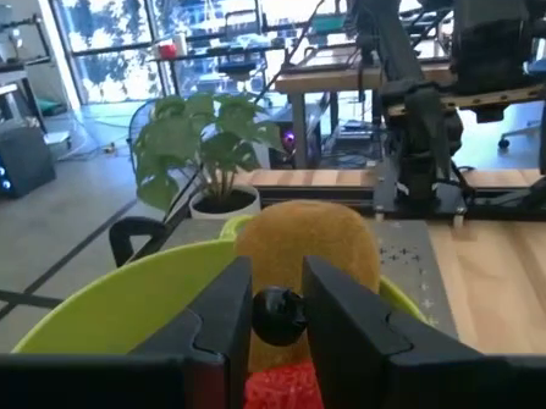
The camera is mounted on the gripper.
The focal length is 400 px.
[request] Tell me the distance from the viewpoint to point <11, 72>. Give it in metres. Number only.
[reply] 3.385
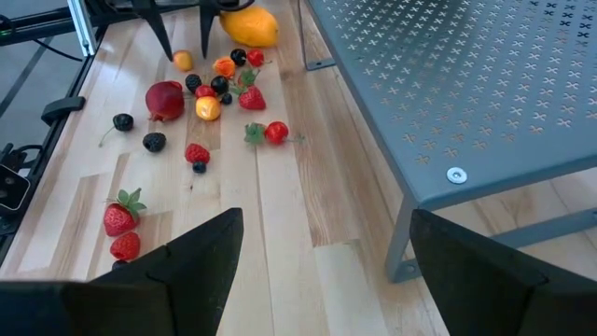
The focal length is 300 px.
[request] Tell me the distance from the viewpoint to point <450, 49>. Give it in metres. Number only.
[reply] 0.206
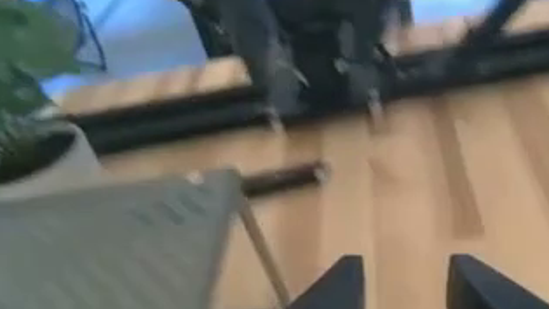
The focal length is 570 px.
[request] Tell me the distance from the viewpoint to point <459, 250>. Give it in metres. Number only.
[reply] 0.408
